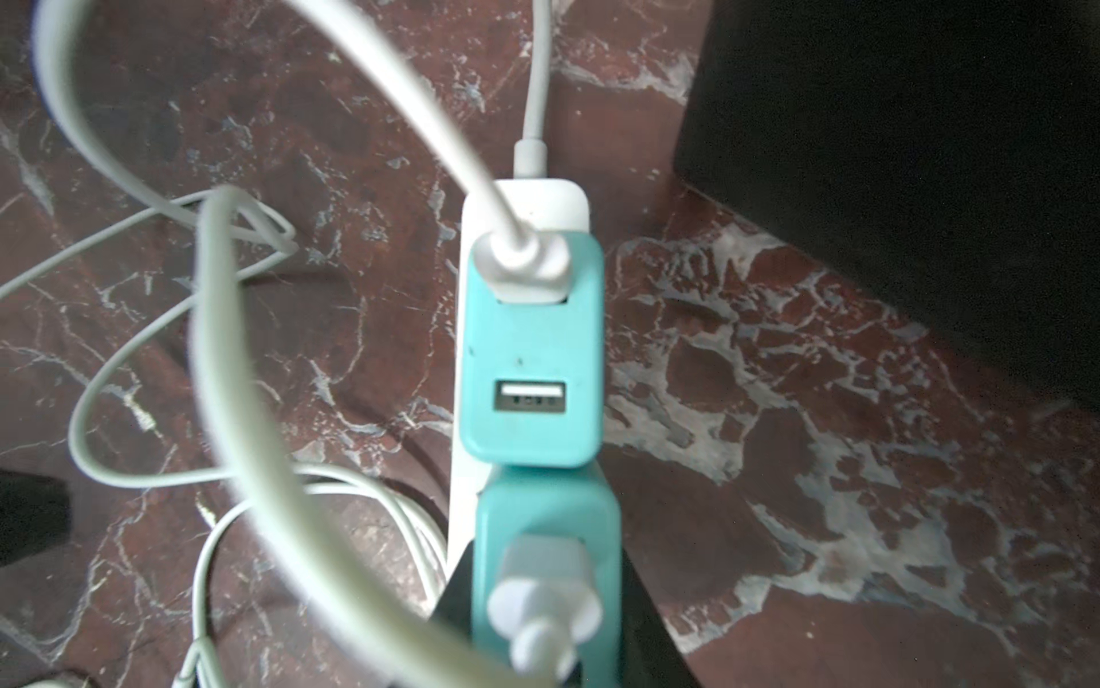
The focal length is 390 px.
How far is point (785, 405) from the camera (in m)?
0.129
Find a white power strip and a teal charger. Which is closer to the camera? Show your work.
White power strip: at (547, 204), depth ≈ 12.1 cm
Teal charger: at (533, 350), depth ≈ 6.9 cm
Comparison: 6.9 < 12.1
Closer to the camera: teal charger
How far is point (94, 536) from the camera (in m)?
0.160
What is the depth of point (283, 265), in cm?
16.3
